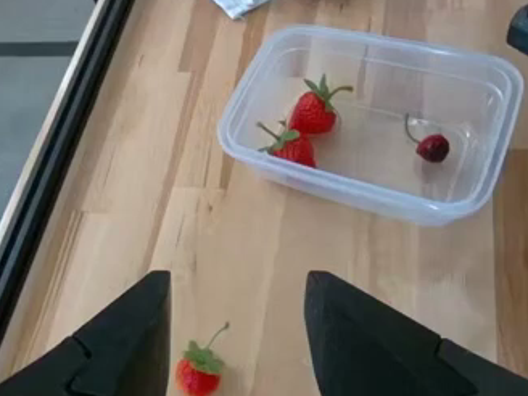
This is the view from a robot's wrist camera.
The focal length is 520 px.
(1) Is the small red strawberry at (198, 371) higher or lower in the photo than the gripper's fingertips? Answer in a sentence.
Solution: In the photo, the small red strawberry at (198, 371) appears lower than the gripper's fingertips.
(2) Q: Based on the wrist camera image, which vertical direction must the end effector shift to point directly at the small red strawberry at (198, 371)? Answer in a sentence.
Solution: It's down.
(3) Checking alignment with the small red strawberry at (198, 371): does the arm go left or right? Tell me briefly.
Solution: Going by the photo, left.
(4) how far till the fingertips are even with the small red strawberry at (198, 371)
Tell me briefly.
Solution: 16.6 cm.
